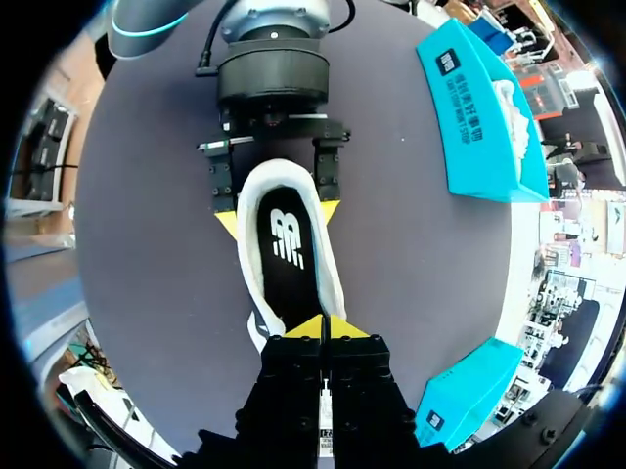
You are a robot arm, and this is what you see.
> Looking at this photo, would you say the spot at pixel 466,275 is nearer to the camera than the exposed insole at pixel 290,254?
No.
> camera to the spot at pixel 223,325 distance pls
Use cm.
22.1 cm.
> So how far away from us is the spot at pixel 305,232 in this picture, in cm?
19.9 cm.
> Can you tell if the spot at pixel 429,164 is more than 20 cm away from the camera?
Yes.
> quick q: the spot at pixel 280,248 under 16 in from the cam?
Yes.
